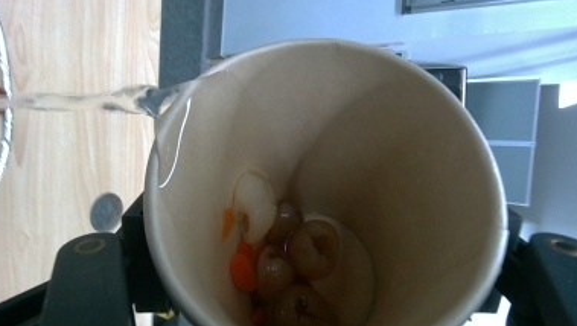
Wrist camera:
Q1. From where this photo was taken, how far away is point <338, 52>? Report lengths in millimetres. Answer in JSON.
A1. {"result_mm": 92}

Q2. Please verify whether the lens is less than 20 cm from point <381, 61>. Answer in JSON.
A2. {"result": true}

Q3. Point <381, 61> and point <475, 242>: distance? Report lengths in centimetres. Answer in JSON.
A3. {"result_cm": 5.1}

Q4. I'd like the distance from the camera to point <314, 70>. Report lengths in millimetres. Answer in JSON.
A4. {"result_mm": 96}

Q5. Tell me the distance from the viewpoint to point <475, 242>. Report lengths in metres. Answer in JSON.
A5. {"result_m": 0.073}

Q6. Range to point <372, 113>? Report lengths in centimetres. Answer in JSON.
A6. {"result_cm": 10.2}

